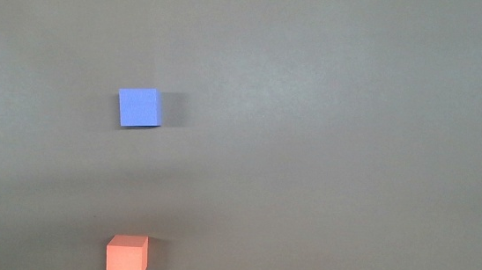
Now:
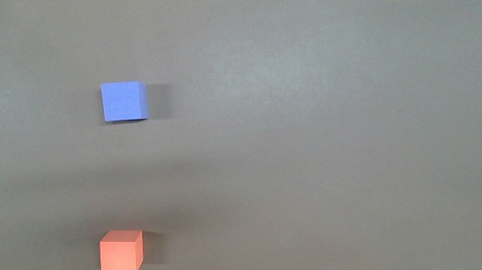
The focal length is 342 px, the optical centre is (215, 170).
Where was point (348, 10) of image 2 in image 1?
[361, 33]
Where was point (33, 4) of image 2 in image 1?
[56, 8]
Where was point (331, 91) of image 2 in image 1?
[342, 110]
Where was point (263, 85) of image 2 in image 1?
[276, 100]
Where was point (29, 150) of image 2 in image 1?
[40, 150]
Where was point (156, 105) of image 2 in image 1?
[170, 113]
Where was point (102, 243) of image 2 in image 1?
[109, 247]
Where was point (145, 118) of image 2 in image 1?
[159, 125]
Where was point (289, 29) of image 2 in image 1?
[304, 47]
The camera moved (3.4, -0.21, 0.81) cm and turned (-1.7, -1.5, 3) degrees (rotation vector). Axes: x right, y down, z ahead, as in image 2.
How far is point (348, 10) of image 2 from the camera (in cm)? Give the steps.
In image 1: (361, 33)
Lens distortion: small
With the camera's turn undone = (361, 33) rotated by (1.7, 1.5, -3) degrees = (366, 12)
Disparity in x = 366 − 348 = 18 px
Pixels from centre = 366 − 215 = 151 px
Depth = (focal length × move right − pixels from centre × move ahead) / disparity = (342 × 3.4 − 151 × 0.81) / 18 = (1162.8 − 122.31) / 18 = 1040.49 / 18 = 57.8 cm
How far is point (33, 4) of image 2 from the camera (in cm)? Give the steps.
In image 1: (56, 8)
Lens distortion: small
With the camera's turn undone = (56, 8) rotated by (1.7, 1.5, -3) degrees = (56, 6)
Disparity in x = 56 − 33 = 23 px
Pixels from centre = 56 − 215 = -159 px
Depth = (focal length × move right − pixels from centre × move ahead) / disparity = (342 × 3.4 − (-159) × 0.81) / 23 = (1162.8 − (-128.79)) / 23 = 1291.59 / 23 = 56.2 cm
